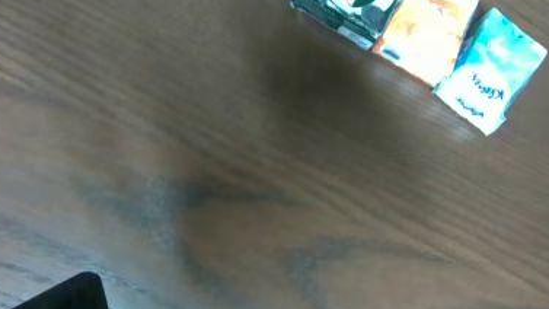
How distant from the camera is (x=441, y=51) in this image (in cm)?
29.4

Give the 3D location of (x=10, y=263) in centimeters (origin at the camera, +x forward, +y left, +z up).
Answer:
(25.5, 13.1, -5.4)

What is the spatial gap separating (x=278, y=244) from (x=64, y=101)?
0.143m

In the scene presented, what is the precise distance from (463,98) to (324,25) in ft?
0.347

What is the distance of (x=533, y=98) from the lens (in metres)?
0.332

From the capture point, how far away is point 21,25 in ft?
0.914

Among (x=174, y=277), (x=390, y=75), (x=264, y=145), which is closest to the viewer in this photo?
(x=174, y=277)

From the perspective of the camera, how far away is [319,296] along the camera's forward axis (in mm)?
277

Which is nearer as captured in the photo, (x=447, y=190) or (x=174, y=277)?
(x=174, y=277)

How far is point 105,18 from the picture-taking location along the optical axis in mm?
288

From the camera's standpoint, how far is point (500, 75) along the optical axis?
0.297m

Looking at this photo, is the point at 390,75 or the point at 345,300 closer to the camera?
the point at 345,300

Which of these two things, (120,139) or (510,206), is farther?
(510,206)

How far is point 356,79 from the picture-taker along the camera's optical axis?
0.308 metres

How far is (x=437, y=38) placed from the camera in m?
0.293

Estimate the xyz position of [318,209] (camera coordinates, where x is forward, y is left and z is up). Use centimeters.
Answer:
(28.7, -2.7, -3.3)

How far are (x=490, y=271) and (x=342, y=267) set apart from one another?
10.1 centimetres

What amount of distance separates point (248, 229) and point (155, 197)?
55 millimetres

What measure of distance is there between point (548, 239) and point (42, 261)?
0.311m

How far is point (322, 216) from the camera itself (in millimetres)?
287

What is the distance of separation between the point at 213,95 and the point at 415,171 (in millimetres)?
138

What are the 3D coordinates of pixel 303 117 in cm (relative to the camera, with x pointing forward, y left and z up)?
(29.7, -1.9, 2.3)

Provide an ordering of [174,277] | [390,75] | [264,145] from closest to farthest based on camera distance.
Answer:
[174,277], [264,145], [390,75]
